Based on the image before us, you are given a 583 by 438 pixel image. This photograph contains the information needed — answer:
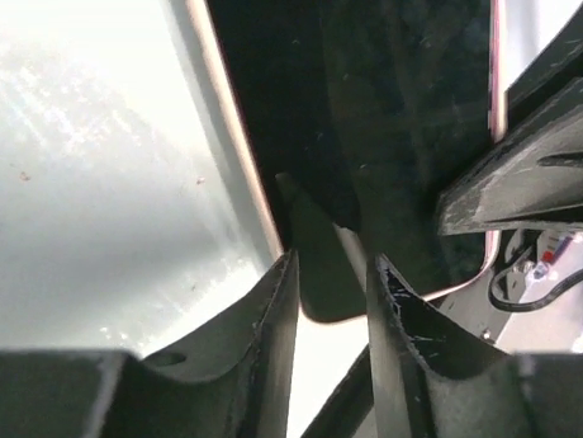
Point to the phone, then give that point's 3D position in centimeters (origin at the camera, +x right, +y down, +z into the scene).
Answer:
[358,48], at (1.7, -4.3, 12.2)

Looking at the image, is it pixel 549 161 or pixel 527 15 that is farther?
pixel 527 15

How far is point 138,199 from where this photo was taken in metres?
0.124

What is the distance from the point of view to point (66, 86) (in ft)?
0.342

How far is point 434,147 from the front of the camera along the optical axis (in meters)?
0.144

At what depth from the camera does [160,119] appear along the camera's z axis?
0.121 meters

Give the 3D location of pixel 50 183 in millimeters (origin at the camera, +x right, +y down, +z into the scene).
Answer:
(-51, -8, 109)

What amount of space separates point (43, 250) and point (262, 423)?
0.064m

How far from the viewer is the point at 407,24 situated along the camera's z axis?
121 mm

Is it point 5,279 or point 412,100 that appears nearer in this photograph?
point 5,279

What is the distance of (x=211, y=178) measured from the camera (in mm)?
138

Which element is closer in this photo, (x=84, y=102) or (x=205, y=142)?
(x=84, y=102)

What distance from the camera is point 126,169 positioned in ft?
0.392

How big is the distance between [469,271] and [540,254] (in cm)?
24.6

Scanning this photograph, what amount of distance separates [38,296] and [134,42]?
6.0cm

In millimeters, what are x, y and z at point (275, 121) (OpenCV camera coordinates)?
(-4, -26, 130)

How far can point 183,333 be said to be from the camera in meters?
0.149
